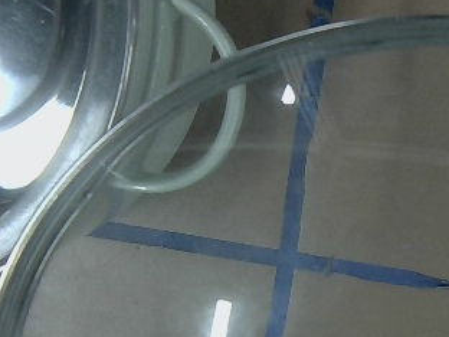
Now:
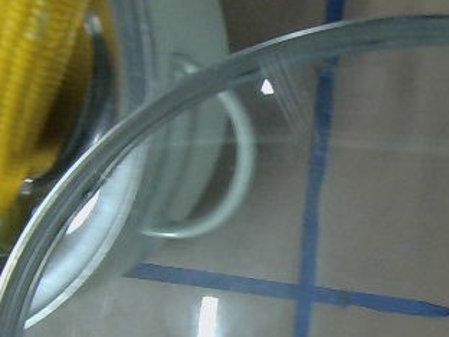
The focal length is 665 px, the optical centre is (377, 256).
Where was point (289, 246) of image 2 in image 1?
[276, 213]
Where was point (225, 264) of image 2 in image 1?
[206, 229]
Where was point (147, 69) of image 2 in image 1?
[128, 3]
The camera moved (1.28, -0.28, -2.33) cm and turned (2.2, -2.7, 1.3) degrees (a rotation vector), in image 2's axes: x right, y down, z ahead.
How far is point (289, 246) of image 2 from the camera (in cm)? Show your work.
Match in image 1: (276, 213)
Lens distortion: small
Without the rotation = (276, 213) rotated by (-2.2, 2.7, -1.3) degrees = (307, 241)
Disparity in x = 307 - 289 = 18 px
Pixels from centre = 307 - 377 = -70 px
Depth = (focal length * move right - pixels from centre * move ahead) / disparity = (665 * 1.28 - (-70) * (-2.33)) / 18 = (851.2 - 163.1) / 18 = 688.1 / 18 = 38.2 cm
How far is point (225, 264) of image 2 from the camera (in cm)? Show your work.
Match in image 1: (206, 229)
Lens distortion: small
Without the rotation = (206, 229) rotated by (-2.2, 2.7, -1.3) degrees = (239, 258)
Disparity in x = 239 - 225 = 14 px
Pixels from centre = 239 - 377 = -138 px
Depth = (focal length * move right - pixels from centre * move ahead) / disparity = (665 * 1.28 - (-138) * (-2.33)) / 14 = (851.2 - 321.54) / 14 = 529.66 / 14 = 37.8 cm
